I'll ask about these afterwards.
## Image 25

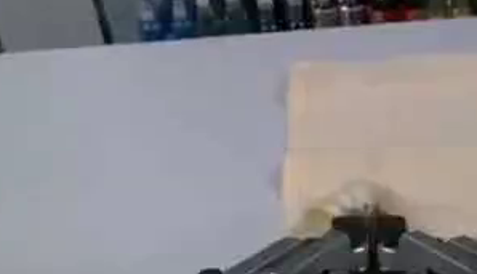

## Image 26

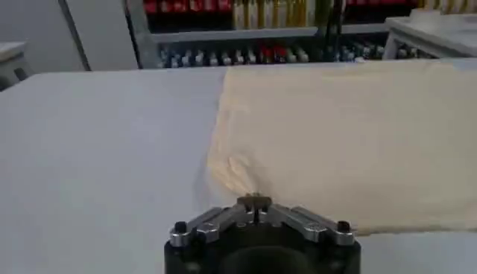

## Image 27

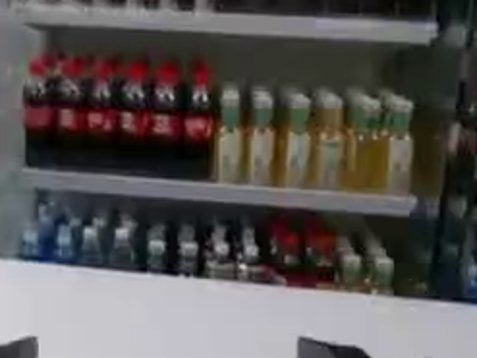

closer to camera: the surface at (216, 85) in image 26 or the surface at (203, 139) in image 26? the surface at (203, 139) in image 26
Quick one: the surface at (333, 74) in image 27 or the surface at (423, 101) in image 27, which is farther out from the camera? the surface at (333, 74) in image 27
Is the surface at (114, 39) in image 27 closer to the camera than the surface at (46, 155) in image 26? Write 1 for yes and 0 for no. 0
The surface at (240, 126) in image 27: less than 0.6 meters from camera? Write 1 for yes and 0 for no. 0
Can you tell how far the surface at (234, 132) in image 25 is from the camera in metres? 0.413 meters
